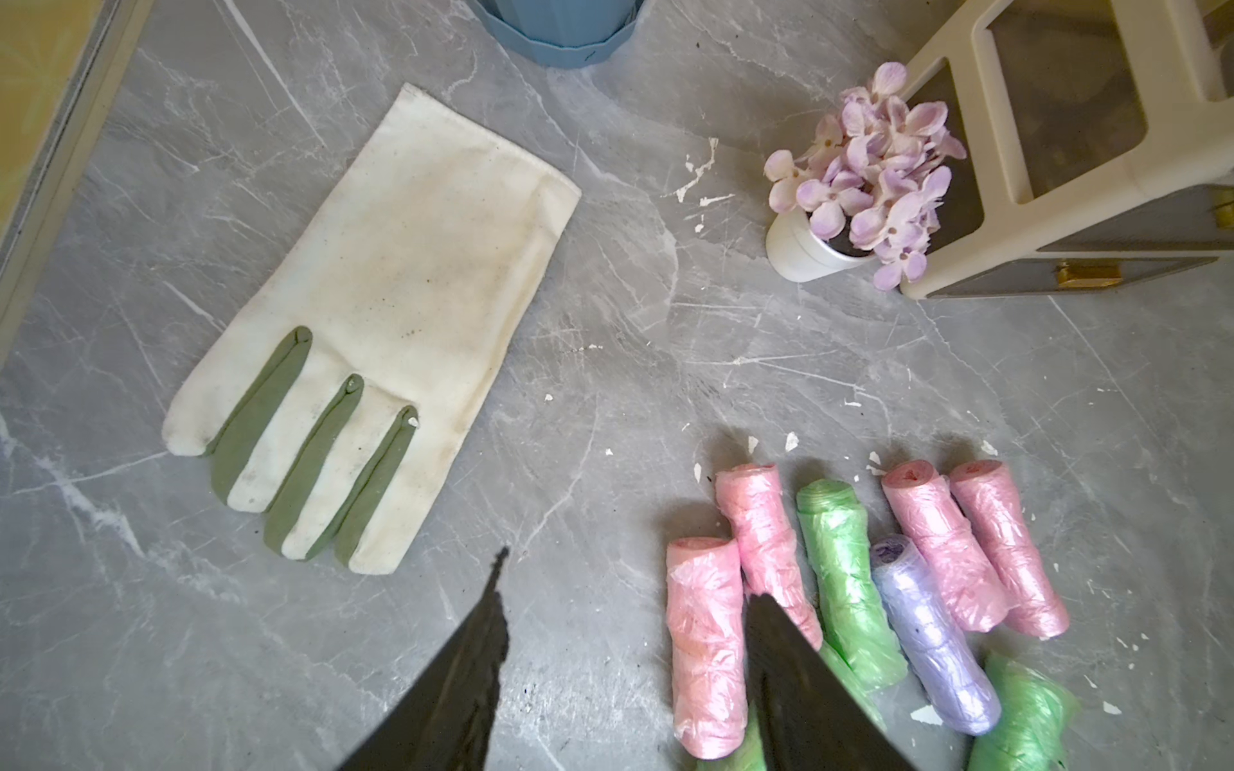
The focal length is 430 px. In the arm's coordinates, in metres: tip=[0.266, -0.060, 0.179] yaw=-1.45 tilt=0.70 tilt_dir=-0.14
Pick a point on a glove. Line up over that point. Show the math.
Glove: at (331, 397)
Where the gripper would land: (562, 524)
Gap right in the picture ≈ -0.128 m
Gap up in the picture ≈ 0.067 m
Picture right, in the arm's axes = (cos(yaw), sin(yaw)) = (cos(-1.45), sin(-1.45)) = (0.121, -0.993)
Picture up, in the arm's axes = (-sin(yaw), cos(yaw)) = (0.993, 0.121)
Move = gap right × picture right + gap up × picture up = -0.128 × (0.121, -0.993) + 0.067 × (0.993, 0.121) = (0.051, 0.135) m
Target = tip + move = (0.266, -0.060) + (0.051, 0.135) = (0.317, 0.075) m
Length of the move = √(0.051² + 0.135²) = 0.144 m
Lined up to begin with (within 0.02 m)? 0.144 ≥ 0.02, so no
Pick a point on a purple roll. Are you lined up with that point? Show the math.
Purple roll: at (961, 694)
Where the gripper would land: (562, 524)
Gap right in the picture ≈ 0.240 m
Gap up in the picture ≈ -0.097 m
Picture right, in the arm's axes = (cos(yaw), sin(yaw)) = (cos(-1.45), sin(-1.45)) = (0.121, -0.993)
Picture up, in the arm's axes = (-sin(yaw), cos(yaw)) = (0.993, 0.121)
Move = gap right × picture right + gap up × picture up = 0.240 × (0.121, -0.993) + (-0.097) × (0.993, 0.121) = (-0.067, -0.250) m
Target = tip + move = (0.266, -0.060) + (-0.067, -0.250) = (0.199, -0.310) m
Length of the move = √((-0.067)² + (-0.250)²) = 0.259 m
Lined up (within 0.02 m)? 0.259 ≥ 0.02, so no
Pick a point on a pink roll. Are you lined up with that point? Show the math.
Pink roll: at (983, 488)
Where the gripper would land: (562, 524)
Gap right in the picture ≈ 0.275 m
Gap up in the picture ≈ 0.017 m
Picture right, in the arm's axes = (cos(yaw), sin(yaw)) = (cos(-1.45), sin(-1.45)) = (0.121, -0.993)
Picture up, in the arm's axes = (-sin(yaw), cos(yaw)) = (0.993, 0.121)
Move = gap right × picture right + gap up × picture up = 0.275 × (0.121, -0.993) + 0.017 × (0.993, 0.121) = (0.050, -0.271) m
Target = tip + move = (0.266, -0.060) + (0.050, -0.271) = (0.316, -0.331) m
Length of the move = √(0.050² + (-0.271)²) = 0.276 m
Lined up (within 0.02 m)? 0.276 ≥ 0.02, so no
